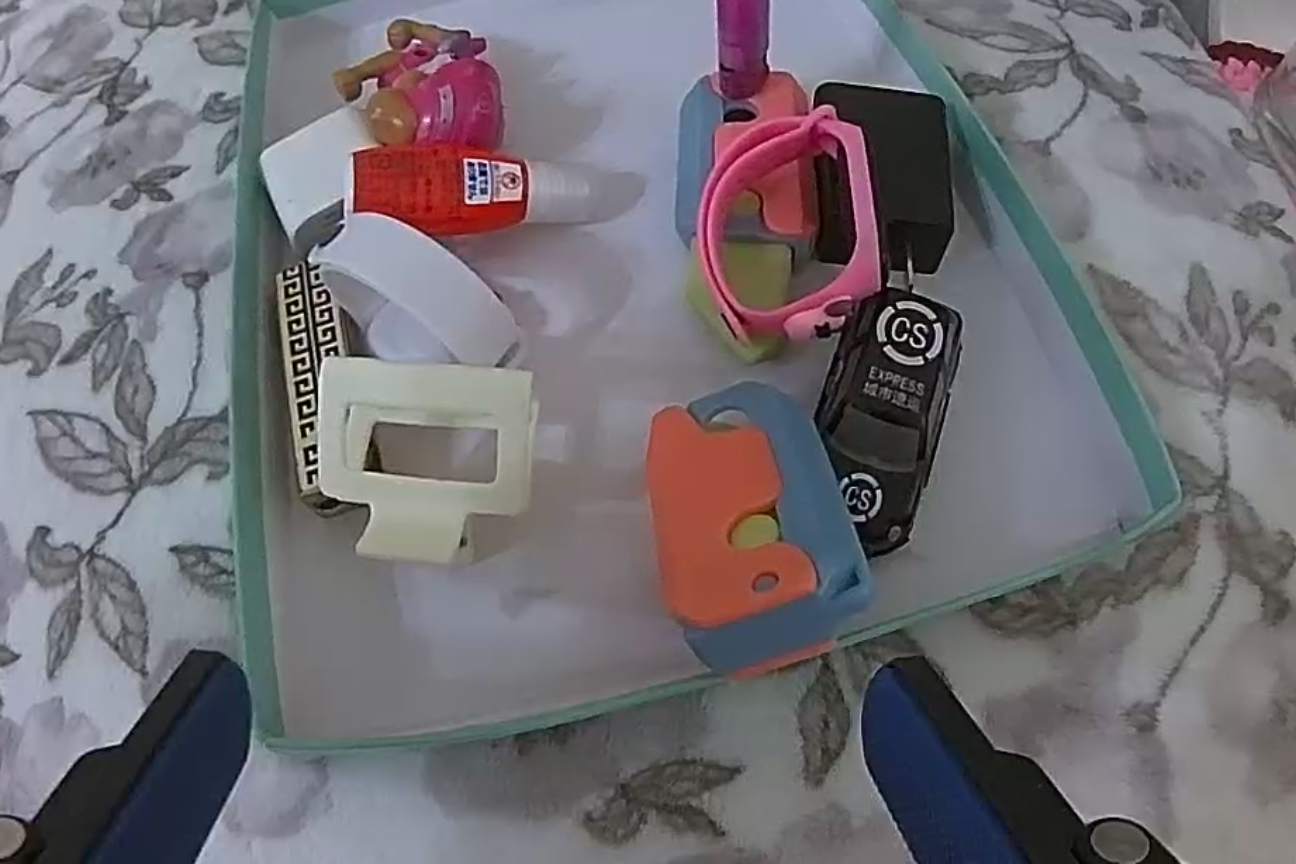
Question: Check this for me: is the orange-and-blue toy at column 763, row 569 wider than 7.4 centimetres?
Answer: no

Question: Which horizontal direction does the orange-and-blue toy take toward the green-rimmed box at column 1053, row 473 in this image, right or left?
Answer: right

